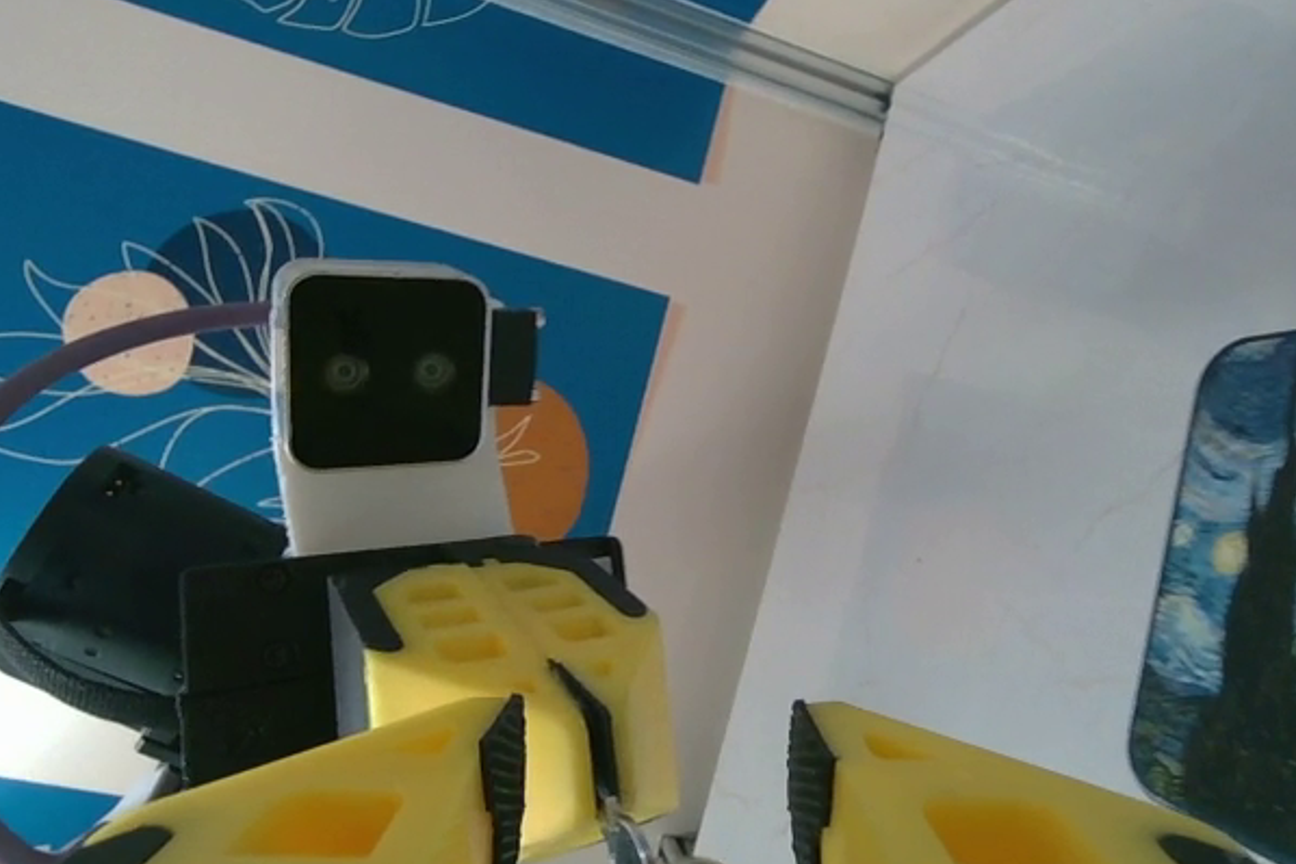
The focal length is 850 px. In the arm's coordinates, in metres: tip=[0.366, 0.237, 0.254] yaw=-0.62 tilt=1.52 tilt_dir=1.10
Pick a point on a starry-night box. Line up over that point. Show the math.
Starry-night box: pixel (1258, 587)
Spot straight below the gripper: right of the image
Gap right in the image ≈ -0.018 m
Gap up in the image ≈ 0.093 m
Image right, in the arm's axes = (cos(yaw), sin(yaw)) = (cos(-0.62), sin(-0.62)) = (0.814, -0.581)
Image up, in the arm's axes = (-sin(yaw), cos(yaw)) = (0.581, 0.814)
Move = gap right * image right + gap up * image up = -0.018 * (0.814, -0.581) + 0.093 * (0.581, 0.814) = (0.039, 0.086) m
Target = tip + move = (0.366, 0.237) + (0.039, 0.086) = (0.405, 0.323) m
Distance to move = sqrt(0.039^2 + 0.086^2) = 0.094 m
Lined up before moving (within 0.02 m)? 0.094 >= 0.02, so no
